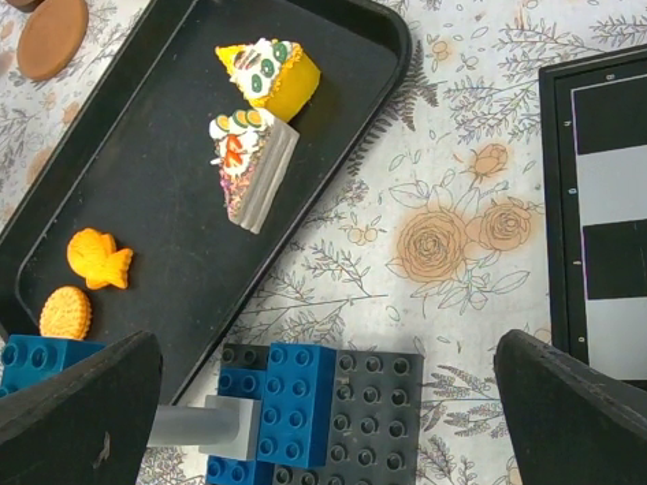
Distance of point (334, 241) from the lens? Roughly is fine. -> The photo places point (334, 241) at a depth of 36 cm.
How far into the scene is point (456, 28), counting from the camera? Roughly is fine. -> From the viewpoint of this photo, point (456, 28) is 36 cm away.
depth from camera for point (166, 165)
Roughly is fine. -> Point (166, 165) sits 45 cm from the camera.
At what distance from the camera does point (491, 200) appear? Roughly is fine. -> By my estimate, point (491, 200) is 32 cm from the camera.
